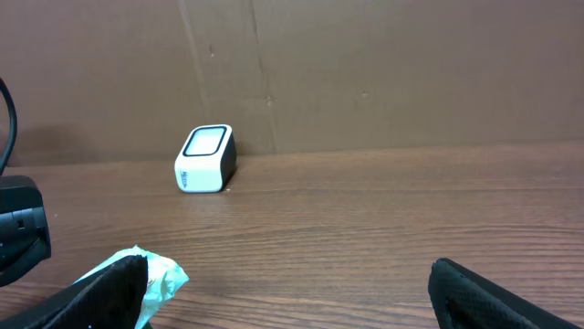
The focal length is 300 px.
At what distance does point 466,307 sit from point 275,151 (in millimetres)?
591

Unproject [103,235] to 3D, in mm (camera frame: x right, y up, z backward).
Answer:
(-289, -112, -457)

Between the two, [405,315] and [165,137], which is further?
[165,137]

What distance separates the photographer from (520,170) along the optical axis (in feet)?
1.53

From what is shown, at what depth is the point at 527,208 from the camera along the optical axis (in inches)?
15.09

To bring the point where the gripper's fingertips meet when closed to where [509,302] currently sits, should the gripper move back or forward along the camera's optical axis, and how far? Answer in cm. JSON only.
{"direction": "back", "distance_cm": 3.1}

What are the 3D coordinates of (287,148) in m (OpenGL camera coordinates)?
(-0.003, 0.032, -0.650)

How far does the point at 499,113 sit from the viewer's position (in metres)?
0.54

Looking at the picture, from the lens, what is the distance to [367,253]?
350 mm

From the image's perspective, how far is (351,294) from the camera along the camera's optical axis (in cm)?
30.2

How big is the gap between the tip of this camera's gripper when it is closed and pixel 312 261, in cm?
26.9

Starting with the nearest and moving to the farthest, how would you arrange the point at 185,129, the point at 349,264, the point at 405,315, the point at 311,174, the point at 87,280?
the point at 87,280
the point at 405,315
the point at 349,264
the point at 311,174
the point at 185,129

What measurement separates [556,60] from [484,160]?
19.5cm

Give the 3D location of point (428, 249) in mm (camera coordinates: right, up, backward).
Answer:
(162, -100, -344)

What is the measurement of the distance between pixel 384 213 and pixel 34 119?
2.871ft

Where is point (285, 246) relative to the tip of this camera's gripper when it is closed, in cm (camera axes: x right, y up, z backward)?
(-0.5, -7.2, -28.6)

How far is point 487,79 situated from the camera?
0.52m

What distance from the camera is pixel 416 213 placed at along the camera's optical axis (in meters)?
0.41

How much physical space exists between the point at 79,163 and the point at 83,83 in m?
0.23

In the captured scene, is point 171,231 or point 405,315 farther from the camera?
point 171,231

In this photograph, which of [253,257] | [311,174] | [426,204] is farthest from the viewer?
[311,174]

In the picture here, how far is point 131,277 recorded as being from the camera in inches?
3.44

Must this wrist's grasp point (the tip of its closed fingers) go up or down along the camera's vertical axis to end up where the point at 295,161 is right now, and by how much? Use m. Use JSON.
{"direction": "up", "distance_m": 0.039}

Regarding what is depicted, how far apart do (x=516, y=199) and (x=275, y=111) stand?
1.422 ft

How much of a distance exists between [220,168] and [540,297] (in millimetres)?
443

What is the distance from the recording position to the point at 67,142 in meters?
0.76

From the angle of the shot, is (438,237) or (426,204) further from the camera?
(426,204)
